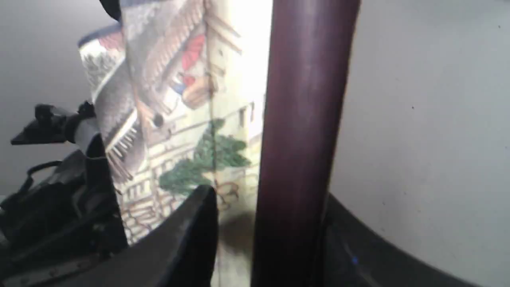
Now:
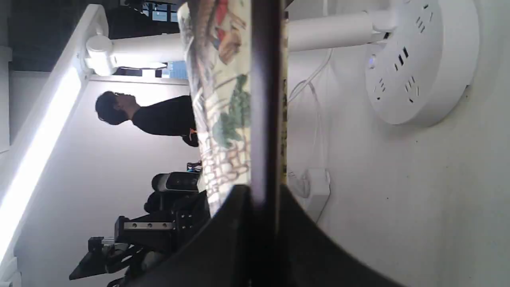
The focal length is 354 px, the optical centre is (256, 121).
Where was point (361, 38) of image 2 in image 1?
out of view
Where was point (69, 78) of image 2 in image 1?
out of view
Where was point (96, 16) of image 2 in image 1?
out of view
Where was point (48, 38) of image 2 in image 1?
out of view
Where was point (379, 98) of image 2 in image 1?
out of view
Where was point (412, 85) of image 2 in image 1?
out of view
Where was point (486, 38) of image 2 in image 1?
out of view
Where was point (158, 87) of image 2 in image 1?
out of view
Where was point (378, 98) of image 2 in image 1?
out of view
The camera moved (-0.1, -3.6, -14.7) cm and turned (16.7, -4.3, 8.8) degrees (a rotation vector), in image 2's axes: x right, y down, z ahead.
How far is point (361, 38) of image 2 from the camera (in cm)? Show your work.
In image 1: out of view, so can't triangulate
Depth by eye ≈ 37.9 cm
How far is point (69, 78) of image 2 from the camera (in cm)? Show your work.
In image 1: out of view, so can't triangulate
Depth by eye ≈ 26.7 cm
